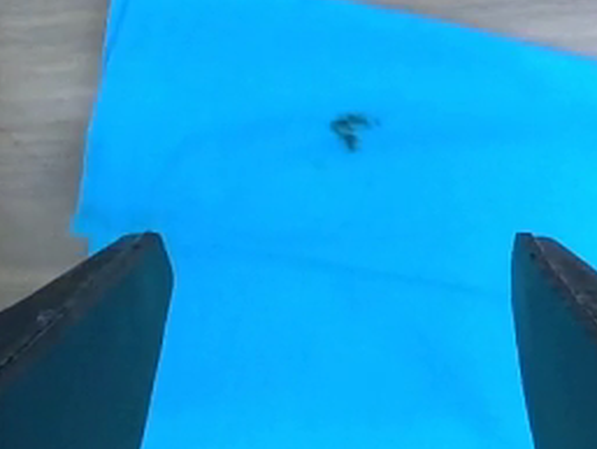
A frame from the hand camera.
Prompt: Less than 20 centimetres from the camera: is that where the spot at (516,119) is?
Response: No.

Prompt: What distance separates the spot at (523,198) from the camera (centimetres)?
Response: ~25.7 centimetres.

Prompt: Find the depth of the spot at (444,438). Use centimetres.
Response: ~26.7 centimetres.

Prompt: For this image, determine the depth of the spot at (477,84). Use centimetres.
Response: ~25.0 centimetres.

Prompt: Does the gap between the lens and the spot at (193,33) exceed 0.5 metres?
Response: No.

